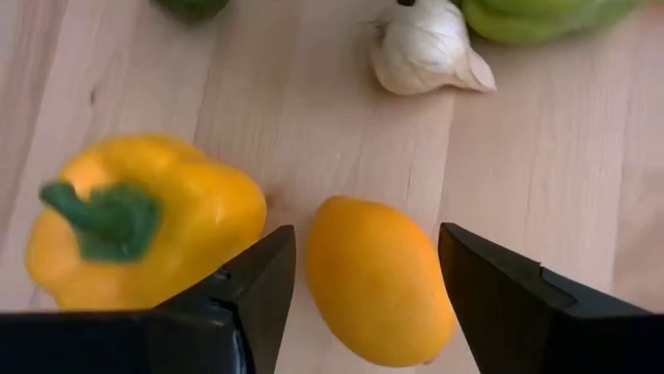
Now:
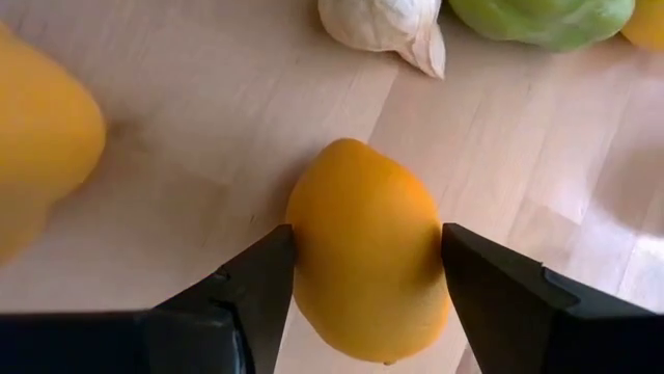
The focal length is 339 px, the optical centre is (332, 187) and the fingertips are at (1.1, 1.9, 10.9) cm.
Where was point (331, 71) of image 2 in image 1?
[399, 115]
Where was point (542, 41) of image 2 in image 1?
[576, 27]
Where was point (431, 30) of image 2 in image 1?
[468, 60]
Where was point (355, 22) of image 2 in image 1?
[404, 78]
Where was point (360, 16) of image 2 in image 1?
[406, 74]
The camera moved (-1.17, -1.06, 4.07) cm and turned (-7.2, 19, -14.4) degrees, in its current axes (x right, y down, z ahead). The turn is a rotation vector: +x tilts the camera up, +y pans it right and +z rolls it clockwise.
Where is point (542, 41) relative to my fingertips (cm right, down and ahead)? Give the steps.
Same point in image 1: (576, 27)
Lens distortion: small
Without the rotation = (576, 27) rotated by (7.2, -19, 14.4) degrees = (474, 52)
Shift in x = 474 - 542 = -68 px
Pixels from centre = 474 - 332 = 142 px
Depth = (focal length * move right - pixels from centre * move ahead) / shift = (339 * (-1.17) - 142 * 4.07) / (-68) = (-396.63 - 577.94) / (-68) = -974.57 / (-68) = 14.3 cm
Right of the camera ~ 9.0 cm
Down from the camera ~ -6.3 cm
From the fingertips = (right, down, depth) - fingertips = (9.0, -6.3, 14.3) - (1.1, 1.9, 10.9) = (7.9, -8.2, 3.4) cm
Would closing now pinch that exact spot? no
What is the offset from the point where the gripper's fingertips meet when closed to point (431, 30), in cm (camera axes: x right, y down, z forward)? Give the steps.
Same point in image 1: (468, 60)
Lens distortion: small
Without the rotation = (468, 60) rotated by (7.2, -19, 14.4) degrees = (384, 46)
Shift in x = 384 - 431 = -47 px
Pixels from centre = 384 - 332 = 52 px
Depth = (focal length * move right - pixels from centre * move ahead) / shift = (339 * (-1.17) - 52 * 4.07) / (-47) = (-396.63 - 211.64) / (-47) = -608.27 / (-47) = 12.9 cm
Right of the camera = (x - centre x) * depth / focal length = (431 - 332) * 12.9 / 339 = 3.8 cm
Down from the camera = (y - centre y) * depth / focal length = (30 - 187) * 12.9 / 339 = -6.0 cm
From the fingertips = (right, down, depth) - fingertips = (3.8, -6.0, 12.9) - (1.1, 1.9, 10.9) = (2.7, -7.9, 2.0) cm
Would closing now pinch that exact spot? no
